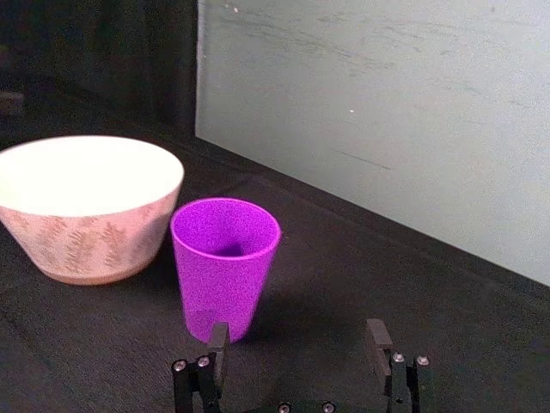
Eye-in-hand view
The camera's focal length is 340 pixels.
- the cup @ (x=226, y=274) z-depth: 18.5 cm
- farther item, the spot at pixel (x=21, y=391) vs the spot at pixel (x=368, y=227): The spot at pixel (x=368, y=227)
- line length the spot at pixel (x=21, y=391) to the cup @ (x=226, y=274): 12.7 cm
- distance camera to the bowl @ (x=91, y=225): 20.5 cm
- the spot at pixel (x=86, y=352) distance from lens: 20.5 cm
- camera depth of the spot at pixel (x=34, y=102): 57.2 cm
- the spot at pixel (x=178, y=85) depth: 82.4 cm
